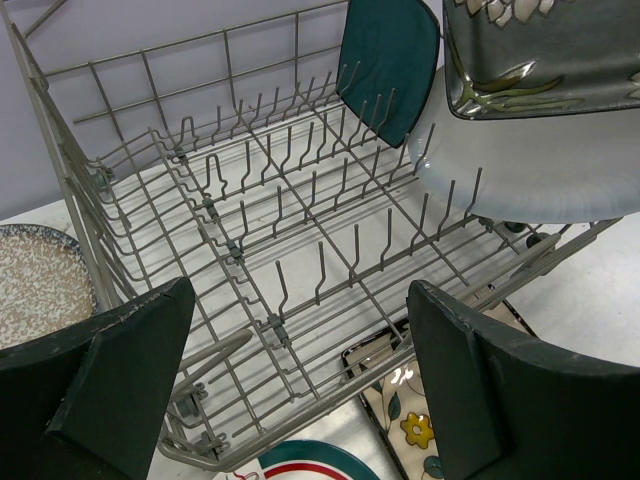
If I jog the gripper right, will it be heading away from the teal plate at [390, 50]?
No.

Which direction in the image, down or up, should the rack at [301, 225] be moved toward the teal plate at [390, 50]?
up

